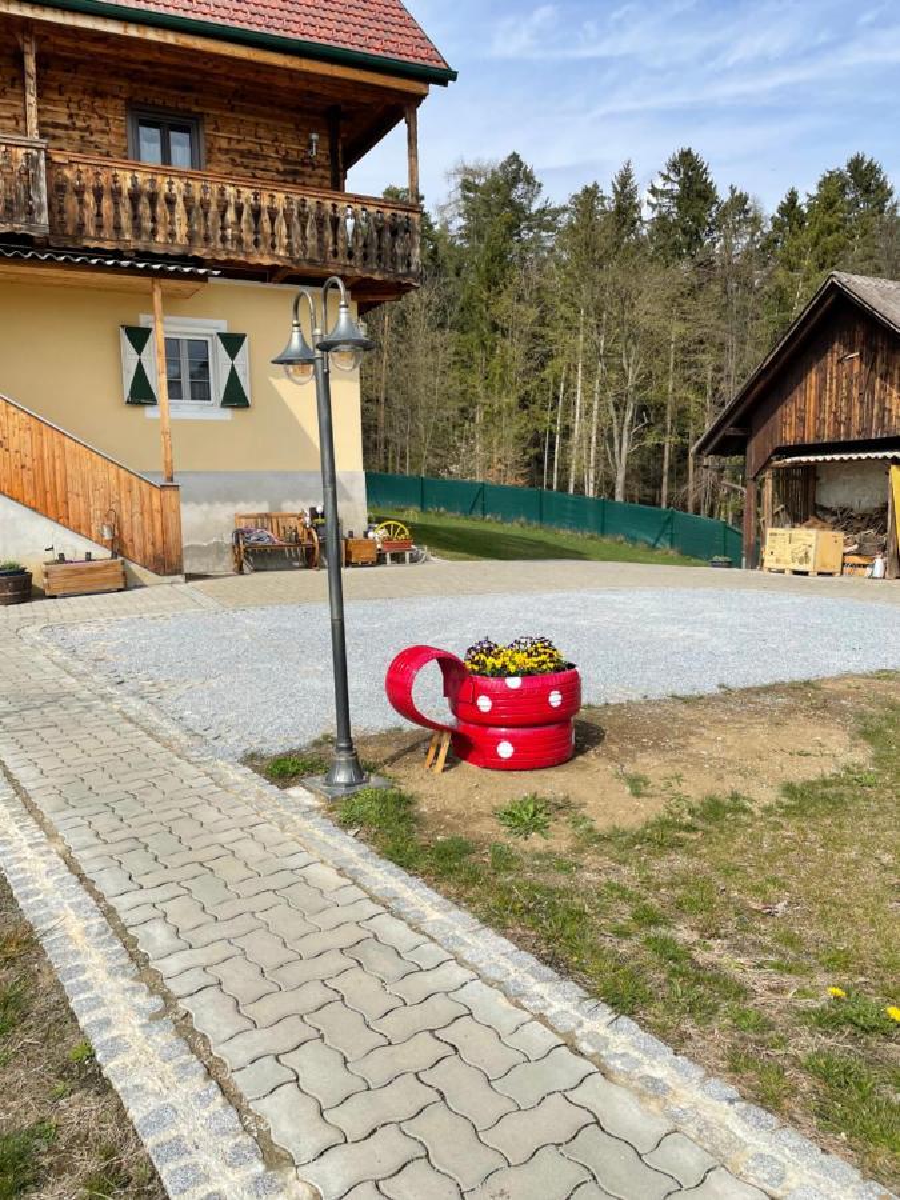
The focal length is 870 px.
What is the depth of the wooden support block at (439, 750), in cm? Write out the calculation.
Endpoints: (444, 732), (434, 773)
True size: about 25.3 cm
Size in the image = sqrt((444 - 434)^2 + (773 - 732)^2) = 42 px
Depth = focal length * true size / size in the image = 870 * 25.3 / 42 = 524.1 cm
